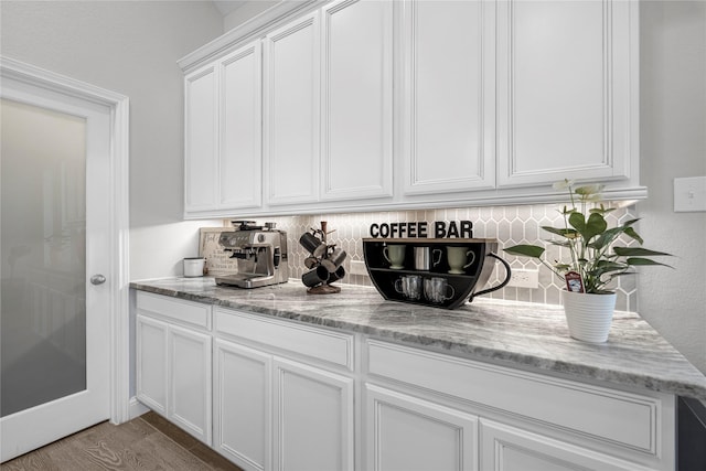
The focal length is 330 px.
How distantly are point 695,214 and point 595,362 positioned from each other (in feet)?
2.90

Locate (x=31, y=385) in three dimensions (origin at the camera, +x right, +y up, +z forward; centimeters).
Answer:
(-189, -88, 192)

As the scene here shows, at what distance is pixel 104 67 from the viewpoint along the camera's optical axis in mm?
2146

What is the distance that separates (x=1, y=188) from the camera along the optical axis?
1.82 m

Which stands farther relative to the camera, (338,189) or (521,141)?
(338,189)

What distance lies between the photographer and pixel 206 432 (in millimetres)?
1779

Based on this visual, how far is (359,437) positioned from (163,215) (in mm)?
2097

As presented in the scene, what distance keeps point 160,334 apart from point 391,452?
5.38 feet

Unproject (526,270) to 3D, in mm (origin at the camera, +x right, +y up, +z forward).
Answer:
(795, -161, 1496)

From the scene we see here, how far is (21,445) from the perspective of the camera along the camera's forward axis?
1865 mm

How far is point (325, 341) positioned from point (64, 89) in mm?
2219

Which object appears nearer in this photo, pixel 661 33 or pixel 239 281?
pixel 661 33

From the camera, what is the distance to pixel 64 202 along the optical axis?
206 centimetres

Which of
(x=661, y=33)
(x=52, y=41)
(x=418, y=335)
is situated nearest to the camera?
(x=418, y=335)

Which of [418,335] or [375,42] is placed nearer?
[418,335]

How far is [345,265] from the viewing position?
80.9 inches

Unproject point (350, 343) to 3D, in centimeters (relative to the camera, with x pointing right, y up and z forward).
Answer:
(-1, -42, 126)

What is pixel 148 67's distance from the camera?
2.36 meters

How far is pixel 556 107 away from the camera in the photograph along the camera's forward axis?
119cm

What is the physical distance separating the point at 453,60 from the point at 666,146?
35.2 inches

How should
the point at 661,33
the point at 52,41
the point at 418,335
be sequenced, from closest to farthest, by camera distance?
1. the point at 418,335
2. the point at 661,33
3. the point at 52,41

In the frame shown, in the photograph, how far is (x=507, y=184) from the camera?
128 centimetres

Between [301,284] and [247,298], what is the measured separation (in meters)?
0.50
